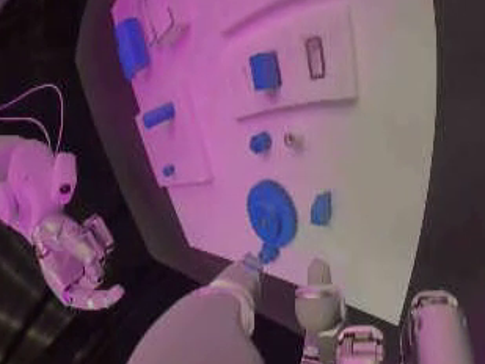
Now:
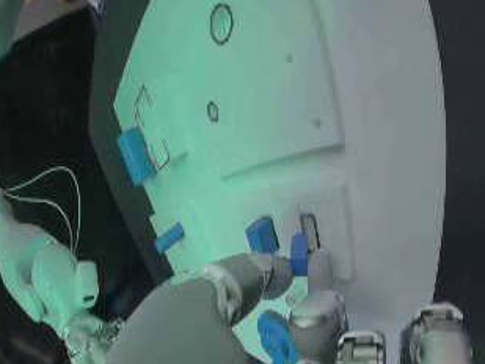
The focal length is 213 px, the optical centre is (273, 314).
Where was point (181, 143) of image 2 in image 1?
[185, 13]
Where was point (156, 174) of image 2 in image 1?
[151, 57]
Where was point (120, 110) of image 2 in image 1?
[119, 11]
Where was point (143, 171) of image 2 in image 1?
[137, 59]
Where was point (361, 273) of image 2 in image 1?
[364, 94]
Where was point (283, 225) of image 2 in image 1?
[286, 57]
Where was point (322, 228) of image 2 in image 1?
[326, 50]
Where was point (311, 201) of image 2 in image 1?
[316, 27]
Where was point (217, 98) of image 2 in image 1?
out of view
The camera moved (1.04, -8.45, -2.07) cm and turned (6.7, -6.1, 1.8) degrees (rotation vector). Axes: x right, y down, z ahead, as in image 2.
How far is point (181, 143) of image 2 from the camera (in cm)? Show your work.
Match in image 1: (185, 13)
Lens distortion: too large to triangulate
Depth by eye ~ 16.8 cm
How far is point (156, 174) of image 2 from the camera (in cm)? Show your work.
Match in image 1: (151, 57)
Lens distortion: too large to triangulate
Depth by eye ~ 24.1 cm
